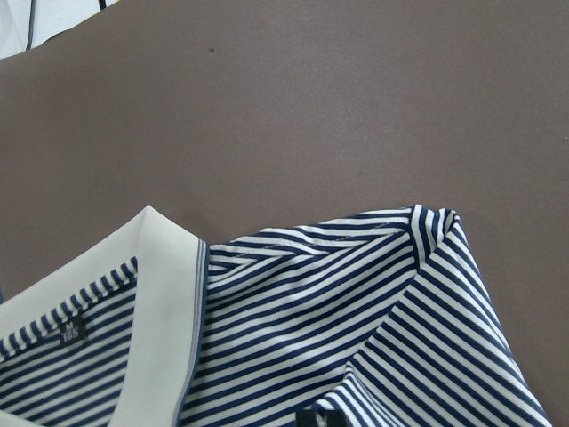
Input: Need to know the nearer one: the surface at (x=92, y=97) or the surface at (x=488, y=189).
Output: the surface at (x=488, y=189)
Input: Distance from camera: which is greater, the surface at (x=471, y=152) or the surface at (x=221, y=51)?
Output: the surface at (x=221, y=51)
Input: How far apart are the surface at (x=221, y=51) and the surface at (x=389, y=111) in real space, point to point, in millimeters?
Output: 116 mm
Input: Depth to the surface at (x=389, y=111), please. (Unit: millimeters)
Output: 237 mm
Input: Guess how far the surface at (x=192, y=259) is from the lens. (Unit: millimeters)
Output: 217 mm
